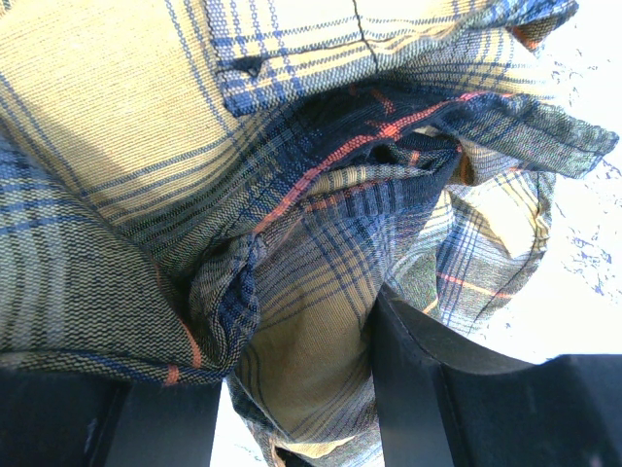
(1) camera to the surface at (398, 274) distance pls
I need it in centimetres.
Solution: 16 centimetres
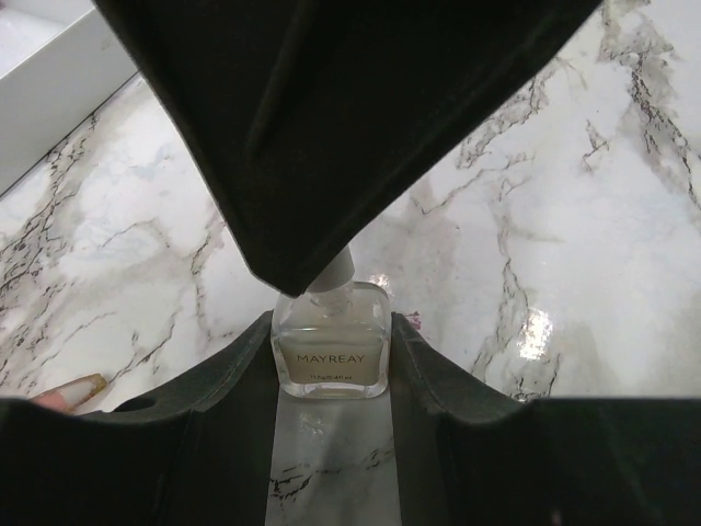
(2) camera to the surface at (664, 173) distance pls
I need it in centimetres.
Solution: 19 centimetres
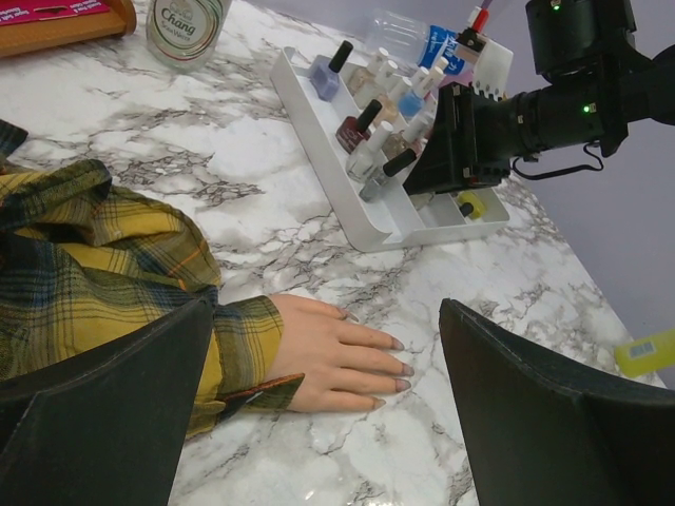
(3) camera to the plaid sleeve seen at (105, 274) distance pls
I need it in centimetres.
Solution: 22 centimetres
